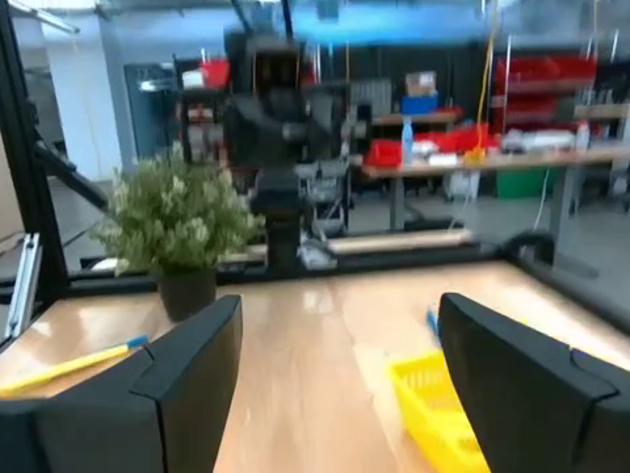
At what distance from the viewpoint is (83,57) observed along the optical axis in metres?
4.42

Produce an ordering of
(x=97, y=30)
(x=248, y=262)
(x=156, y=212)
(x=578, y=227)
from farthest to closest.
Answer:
(x=97, y=30), (x=578, y=227), (x=248, y=262), (x=156, y=212)

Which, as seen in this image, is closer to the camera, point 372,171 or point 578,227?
point 372,171

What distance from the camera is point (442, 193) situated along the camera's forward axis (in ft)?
16.40

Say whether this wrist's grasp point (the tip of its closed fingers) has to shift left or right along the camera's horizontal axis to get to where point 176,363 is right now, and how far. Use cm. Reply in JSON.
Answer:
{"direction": "left", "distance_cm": 2.9}

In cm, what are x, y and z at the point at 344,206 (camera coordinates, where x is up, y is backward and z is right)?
(18.0, -260.8, 17.7)

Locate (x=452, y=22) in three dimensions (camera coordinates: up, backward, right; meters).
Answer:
(2.141, -4.280, 1.371)

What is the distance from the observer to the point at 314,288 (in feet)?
2.11

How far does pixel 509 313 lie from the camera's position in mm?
546

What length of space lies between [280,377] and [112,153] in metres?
4.93

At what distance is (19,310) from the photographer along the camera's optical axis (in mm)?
554

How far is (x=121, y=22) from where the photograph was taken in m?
4.44

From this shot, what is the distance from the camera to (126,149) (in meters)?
4.71

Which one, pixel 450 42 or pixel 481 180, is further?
pixel 481 180

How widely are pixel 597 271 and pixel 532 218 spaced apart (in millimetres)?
924

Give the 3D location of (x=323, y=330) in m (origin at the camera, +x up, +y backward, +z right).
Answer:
(-0.116, -0.521, 0.010)

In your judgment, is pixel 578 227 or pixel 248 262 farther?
pixel 578 227

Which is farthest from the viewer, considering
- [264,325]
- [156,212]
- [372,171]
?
[372,171]

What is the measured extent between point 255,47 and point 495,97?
4420 mm

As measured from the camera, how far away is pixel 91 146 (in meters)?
4.64

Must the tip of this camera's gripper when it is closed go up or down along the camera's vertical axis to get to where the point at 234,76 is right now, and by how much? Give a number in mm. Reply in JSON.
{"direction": "up", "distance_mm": 186}

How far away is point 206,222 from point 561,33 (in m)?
5.08

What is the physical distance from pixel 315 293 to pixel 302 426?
275mm

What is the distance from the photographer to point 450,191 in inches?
191.12

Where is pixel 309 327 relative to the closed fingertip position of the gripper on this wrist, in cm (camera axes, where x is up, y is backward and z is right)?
(-9.5, -42.0, -1.4)

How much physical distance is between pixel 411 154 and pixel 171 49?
11.087ft

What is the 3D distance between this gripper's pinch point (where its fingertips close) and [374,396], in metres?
0.32
